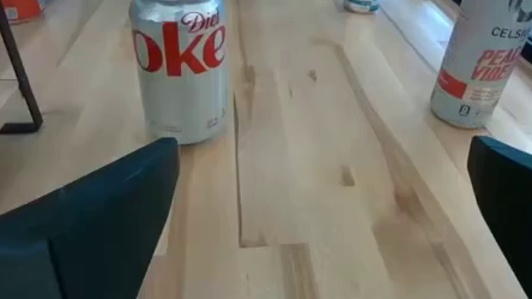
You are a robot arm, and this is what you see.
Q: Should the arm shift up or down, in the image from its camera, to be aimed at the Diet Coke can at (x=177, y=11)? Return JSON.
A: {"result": "up"}
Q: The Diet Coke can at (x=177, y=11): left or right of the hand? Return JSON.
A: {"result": "left"}
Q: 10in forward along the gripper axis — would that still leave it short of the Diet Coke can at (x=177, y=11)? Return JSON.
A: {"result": false}
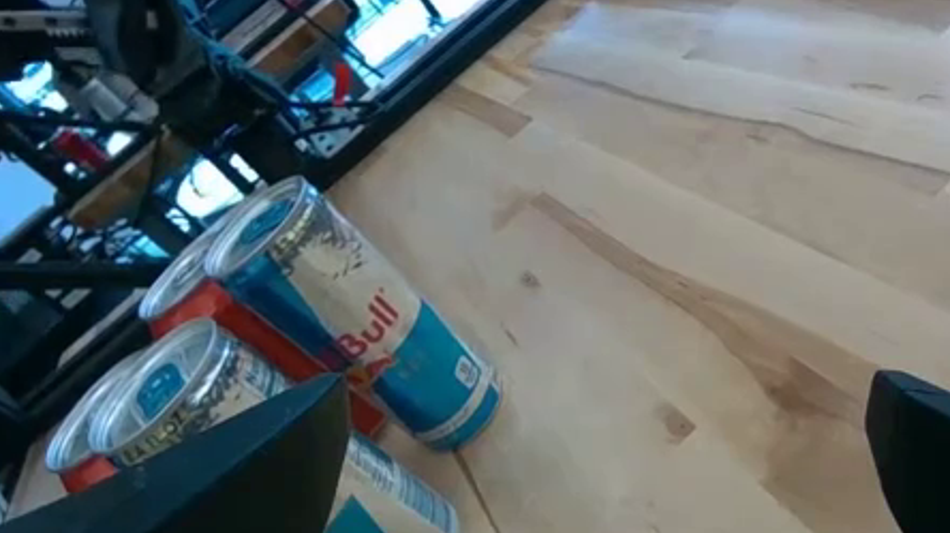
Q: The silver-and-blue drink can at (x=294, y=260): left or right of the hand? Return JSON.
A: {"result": "left"}
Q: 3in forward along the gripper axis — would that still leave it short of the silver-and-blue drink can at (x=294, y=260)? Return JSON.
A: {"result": true}
